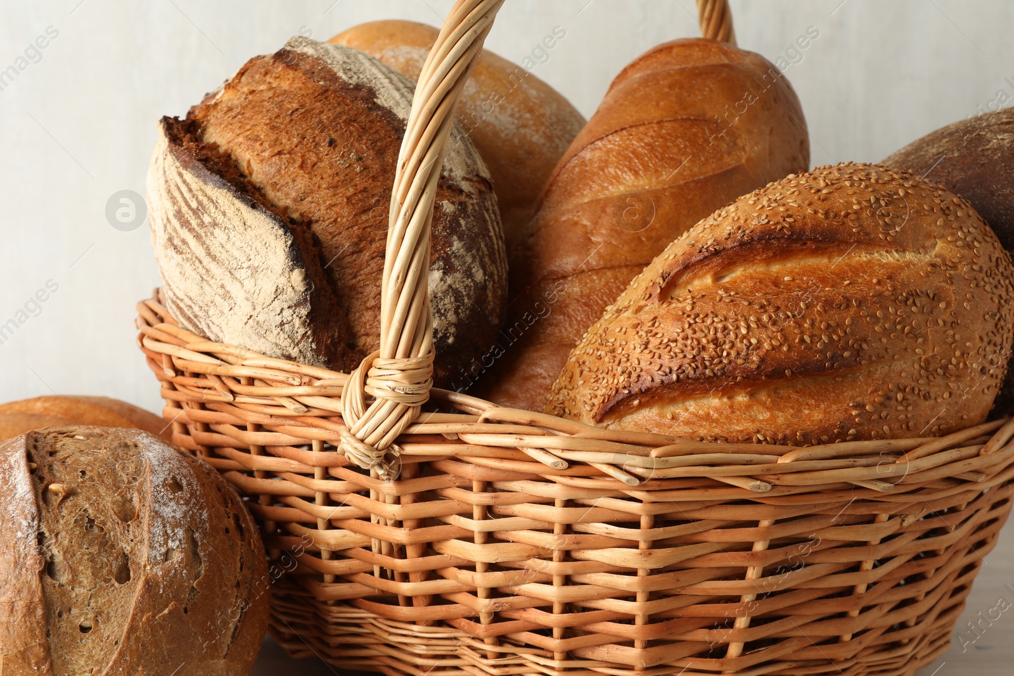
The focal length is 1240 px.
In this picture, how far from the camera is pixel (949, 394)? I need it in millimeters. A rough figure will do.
About 472 millimetres.
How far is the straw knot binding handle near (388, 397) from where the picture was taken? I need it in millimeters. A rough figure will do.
About 449 millimetres.
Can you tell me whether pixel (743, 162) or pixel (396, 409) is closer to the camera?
Pixel (396, 409).
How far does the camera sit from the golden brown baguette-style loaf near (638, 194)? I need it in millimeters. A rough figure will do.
About 571 millimetres.
